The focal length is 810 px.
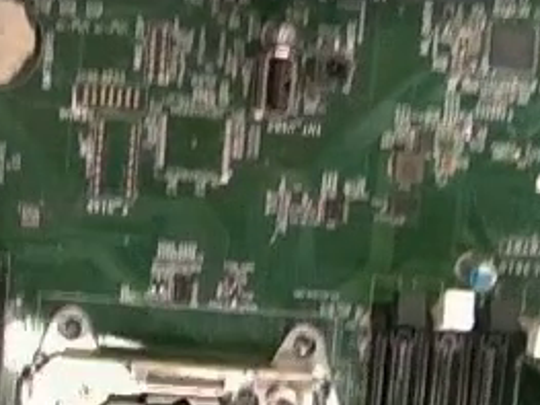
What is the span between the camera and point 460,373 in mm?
208

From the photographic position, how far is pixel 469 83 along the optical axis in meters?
0.204

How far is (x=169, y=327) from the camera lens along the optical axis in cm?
19.9

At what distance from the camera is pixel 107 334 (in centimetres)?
19.7

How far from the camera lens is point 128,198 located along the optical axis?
0.636ft

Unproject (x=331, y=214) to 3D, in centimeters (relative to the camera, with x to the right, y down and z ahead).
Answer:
(1.4, 0.3, 20.2)

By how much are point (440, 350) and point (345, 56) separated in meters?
0.074

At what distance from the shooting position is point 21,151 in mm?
188

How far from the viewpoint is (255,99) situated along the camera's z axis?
194 millimetres

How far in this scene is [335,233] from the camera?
8.00 inches

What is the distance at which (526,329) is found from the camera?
203 mm

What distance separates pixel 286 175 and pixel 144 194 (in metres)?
0.034

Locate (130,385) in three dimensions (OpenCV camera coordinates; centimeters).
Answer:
(-3.3, 4.3, 19.3)

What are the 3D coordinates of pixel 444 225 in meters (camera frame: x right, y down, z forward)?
(0.042, 0.005, 0.207)

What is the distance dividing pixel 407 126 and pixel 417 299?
0.042 meters

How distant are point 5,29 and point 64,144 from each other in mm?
31

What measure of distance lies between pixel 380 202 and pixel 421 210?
0.010m

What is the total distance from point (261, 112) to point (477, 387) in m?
0.084
